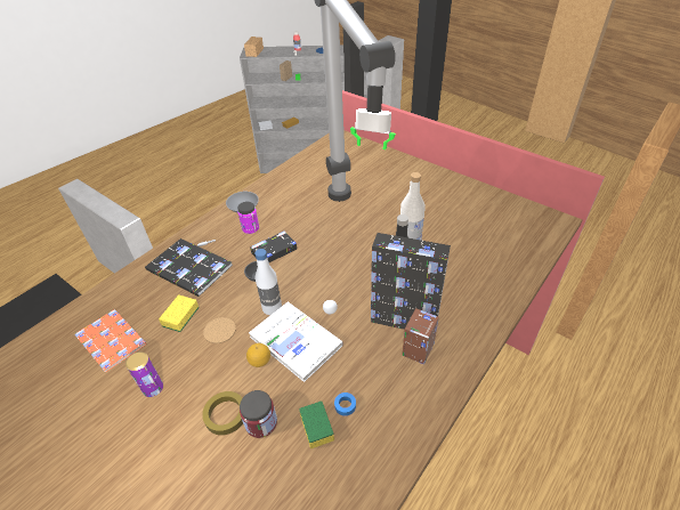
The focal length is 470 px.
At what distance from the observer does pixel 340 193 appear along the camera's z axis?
1793 millimetres

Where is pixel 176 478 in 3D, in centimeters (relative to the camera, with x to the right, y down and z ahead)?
(-37.3, 51.1, 109.4)

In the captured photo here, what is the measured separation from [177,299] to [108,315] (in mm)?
207

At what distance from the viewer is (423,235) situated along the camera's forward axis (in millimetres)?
1658

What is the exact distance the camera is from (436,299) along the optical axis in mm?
1241

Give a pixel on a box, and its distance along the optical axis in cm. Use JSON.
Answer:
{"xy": [420, 336], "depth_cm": 120.8}

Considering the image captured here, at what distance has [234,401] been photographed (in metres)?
1.219

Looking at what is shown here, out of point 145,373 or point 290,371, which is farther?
point 290,371

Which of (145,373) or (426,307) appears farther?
(426,307)

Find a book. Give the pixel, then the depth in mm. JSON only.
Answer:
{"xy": [188, 267], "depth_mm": 1564}

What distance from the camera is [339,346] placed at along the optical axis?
132.7cm

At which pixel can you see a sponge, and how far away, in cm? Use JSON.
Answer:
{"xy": [178, 313], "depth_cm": 139.8}

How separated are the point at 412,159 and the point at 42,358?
1.489m

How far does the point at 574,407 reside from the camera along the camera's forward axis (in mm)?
2072

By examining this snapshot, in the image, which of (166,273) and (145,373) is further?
(166,273)

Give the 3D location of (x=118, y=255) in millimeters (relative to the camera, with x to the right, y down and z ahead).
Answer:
(-1153, 0, 2501)

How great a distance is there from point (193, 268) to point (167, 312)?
20.1cm

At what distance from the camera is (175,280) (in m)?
1.526

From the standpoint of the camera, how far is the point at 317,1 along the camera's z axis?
4.465 ft

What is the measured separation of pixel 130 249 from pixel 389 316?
151.7 cm
